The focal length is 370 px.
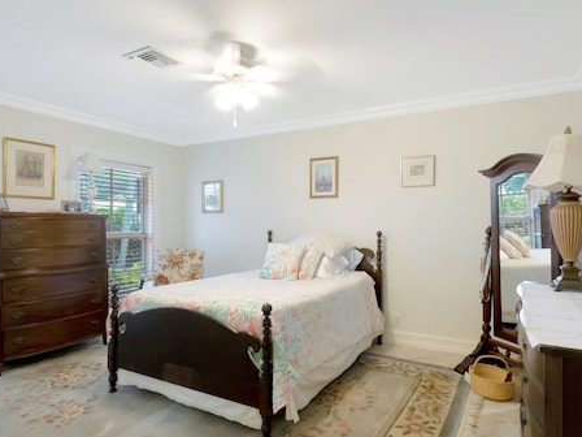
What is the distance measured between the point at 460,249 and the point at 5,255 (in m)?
3.88

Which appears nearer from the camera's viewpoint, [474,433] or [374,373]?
[474,433]

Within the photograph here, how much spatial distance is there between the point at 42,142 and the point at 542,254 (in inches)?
179

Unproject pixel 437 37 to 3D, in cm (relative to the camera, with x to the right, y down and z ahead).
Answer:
(91, -113, 224)

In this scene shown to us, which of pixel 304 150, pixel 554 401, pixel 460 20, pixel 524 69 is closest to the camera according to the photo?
pixel 554 401

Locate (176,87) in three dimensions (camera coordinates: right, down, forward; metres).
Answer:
(-0.97, -1.12, 3.23)

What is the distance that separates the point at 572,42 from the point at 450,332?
2.49m

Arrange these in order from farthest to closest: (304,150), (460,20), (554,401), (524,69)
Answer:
(304,150), (524,69), (460,20), (554,401)

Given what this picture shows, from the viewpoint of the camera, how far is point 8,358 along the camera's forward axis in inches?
125

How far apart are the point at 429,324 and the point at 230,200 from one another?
2.72 m

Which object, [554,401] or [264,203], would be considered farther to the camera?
[264,203]

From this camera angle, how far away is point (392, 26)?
84.3 inches

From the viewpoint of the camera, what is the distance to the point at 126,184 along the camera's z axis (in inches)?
182

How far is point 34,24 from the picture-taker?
2.23 metres

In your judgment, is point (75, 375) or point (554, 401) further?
point (75, 375)

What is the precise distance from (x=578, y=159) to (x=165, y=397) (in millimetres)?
2939

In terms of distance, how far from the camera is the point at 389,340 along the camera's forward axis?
369cm

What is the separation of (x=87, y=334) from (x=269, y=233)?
203cm

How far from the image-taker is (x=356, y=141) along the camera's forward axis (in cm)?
387

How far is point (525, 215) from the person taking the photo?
2642 mm

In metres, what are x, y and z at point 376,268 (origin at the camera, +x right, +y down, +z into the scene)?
(0.85, 0.50, 3.66)

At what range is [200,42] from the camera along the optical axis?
7.81 ft

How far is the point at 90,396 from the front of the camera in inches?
108
